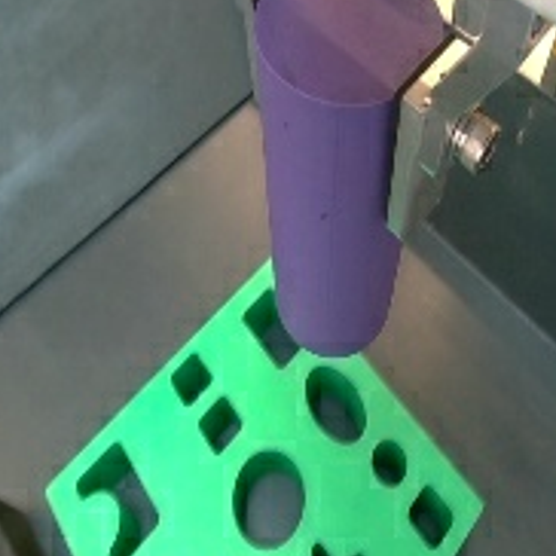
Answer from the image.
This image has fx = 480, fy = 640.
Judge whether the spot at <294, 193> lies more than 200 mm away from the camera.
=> No.
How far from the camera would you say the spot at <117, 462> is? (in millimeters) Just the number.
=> 396
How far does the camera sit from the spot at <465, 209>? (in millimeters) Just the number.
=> 446
